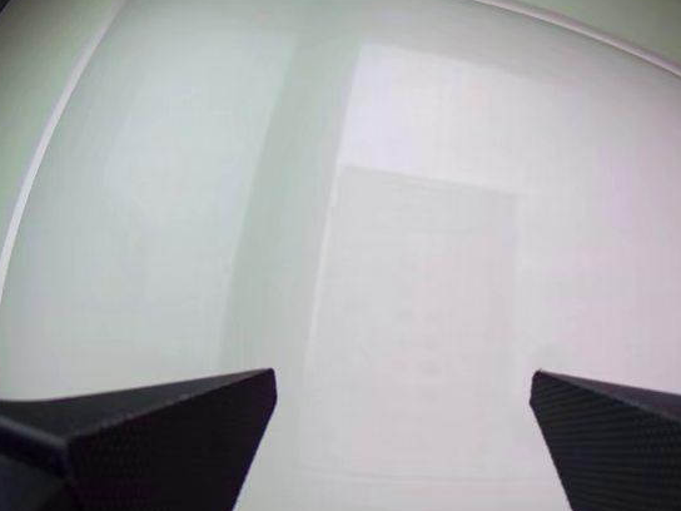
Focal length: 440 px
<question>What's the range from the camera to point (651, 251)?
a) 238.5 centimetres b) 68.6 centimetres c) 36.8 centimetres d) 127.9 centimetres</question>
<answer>b) 68.6 centimetres</answer>
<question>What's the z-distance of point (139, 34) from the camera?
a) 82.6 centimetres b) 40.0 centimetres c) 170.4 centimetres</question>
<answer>a) 82.6 centimetres</answer>
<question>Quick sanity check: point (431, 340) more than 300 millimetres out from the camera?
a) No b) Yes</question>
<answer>b) Yes</answer>
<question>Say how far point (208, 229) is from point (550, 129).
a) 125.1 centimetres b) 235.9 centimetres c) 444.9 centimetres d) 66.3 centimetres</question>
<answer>d) 66.3 centimetres</answer>
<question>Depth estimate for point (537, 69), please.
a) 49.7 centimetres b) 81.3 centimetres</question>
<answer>b) 81.3 centimetres</answer>
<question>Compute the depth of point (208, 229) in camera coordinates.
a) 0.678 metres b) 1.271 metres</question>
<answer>a) 0.678 metres</answer>
